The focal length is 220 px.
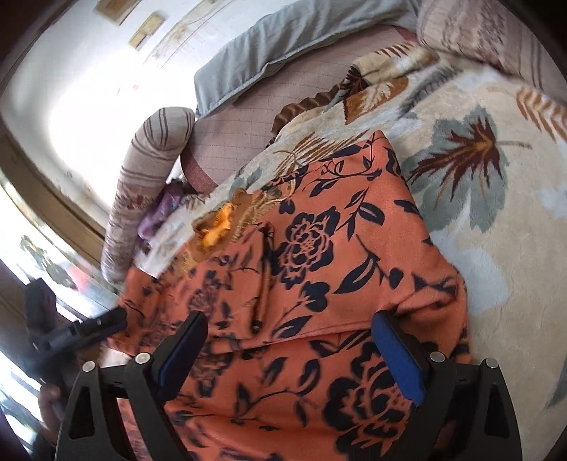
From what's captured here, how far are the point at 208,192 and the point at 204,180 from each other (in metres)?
0.04

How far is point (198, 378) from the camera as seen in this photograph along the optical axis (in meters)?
0.17

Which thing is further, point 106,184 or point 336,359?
point 106,184

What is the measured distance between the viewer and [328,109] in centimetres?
33.1

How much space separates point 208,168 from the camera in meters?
0.53

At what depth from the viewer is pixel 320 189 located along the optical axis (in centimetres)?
20.2

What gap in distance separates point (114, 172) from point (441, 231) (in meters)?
1.27

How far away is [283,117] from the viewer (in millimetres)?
405

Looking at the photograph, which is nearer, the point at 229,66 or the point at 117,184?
the point at 229,66

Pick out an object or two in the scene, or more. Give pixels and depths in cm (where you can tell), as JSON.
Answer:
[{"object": "grey pillow", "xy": [284, 46]}, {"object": "garment", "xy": [337, 284], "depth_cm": 13.5}, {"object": "purple cloth", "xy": [159, 213], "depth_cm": 57.1}, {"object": "leaf-print blanket", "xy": [496, 199]}, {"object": "striped bolster", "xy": [148, 177], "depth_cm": 45.6}]

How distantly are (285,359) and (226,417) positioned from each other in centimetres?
6.3

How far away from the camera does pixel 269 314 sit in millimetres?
154

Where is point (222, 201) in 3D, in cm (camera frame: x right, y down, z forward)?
(-13.8, -10.3, 43.9)

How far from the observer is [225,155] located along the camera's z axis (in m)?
0.50

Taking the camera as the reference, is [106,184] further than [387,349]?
Yes

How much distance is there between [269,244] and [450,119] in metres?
0.23

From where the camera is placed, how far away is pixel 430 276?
92mm

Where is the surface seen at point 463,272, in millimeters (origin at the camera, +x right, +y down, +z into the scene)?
(99, 13, 94)
